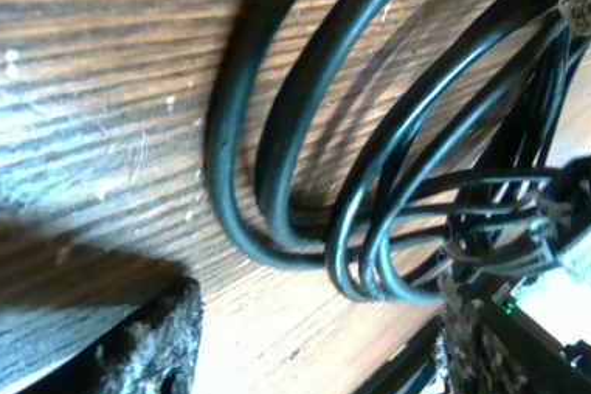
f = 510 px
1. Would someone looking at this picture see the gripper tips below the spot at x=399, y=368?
no
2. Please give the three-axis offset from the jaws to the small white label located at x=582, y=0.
right by 5.3 cm / up by 5.0 cm / forward by 3.1 cm
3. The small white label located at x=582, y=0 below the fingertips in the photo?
no
